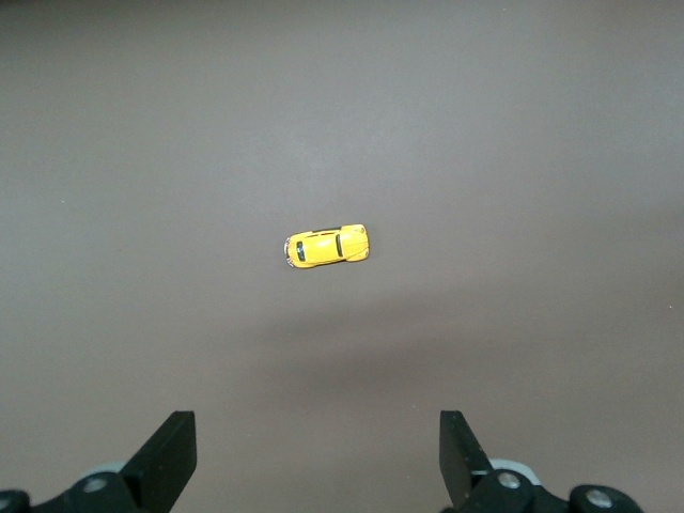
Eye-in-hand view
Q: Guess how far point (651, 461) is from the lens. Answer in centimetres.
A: 59.1
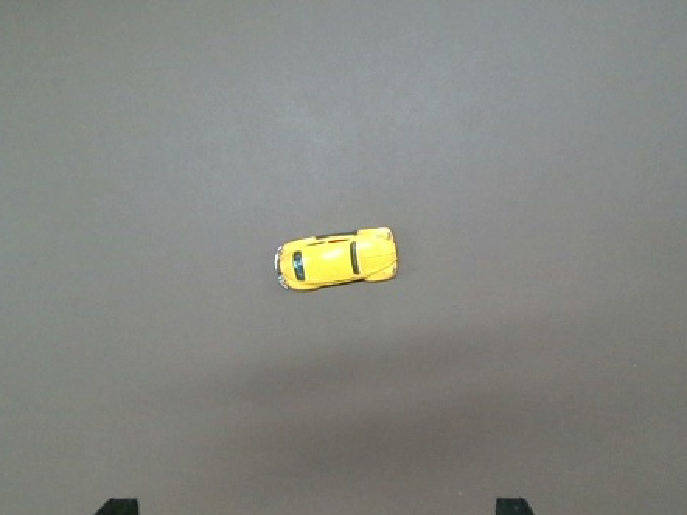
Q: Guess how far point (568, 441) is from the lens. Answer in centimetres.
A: 56.7
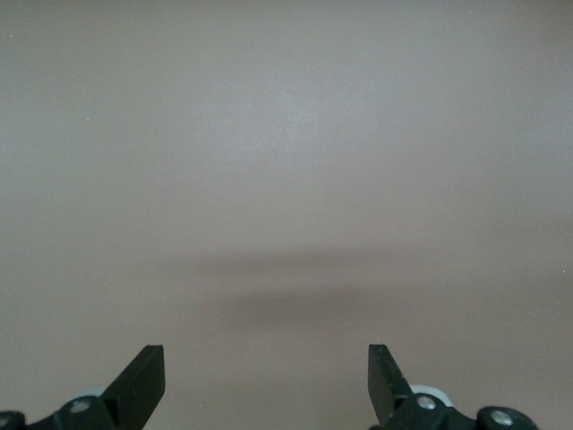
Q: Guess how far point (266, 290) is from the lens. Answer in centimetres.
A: 60.2
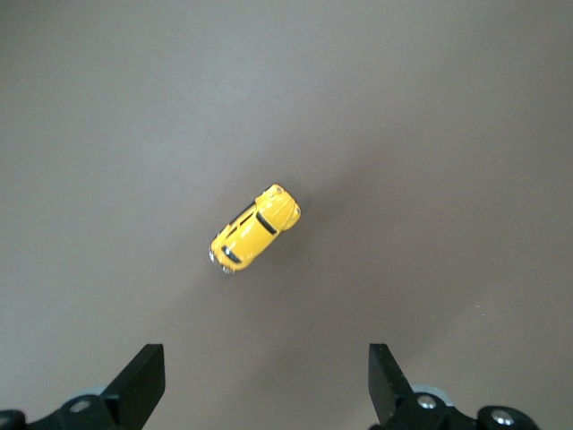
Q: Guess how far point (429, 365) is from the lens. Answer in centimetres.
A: 45.4
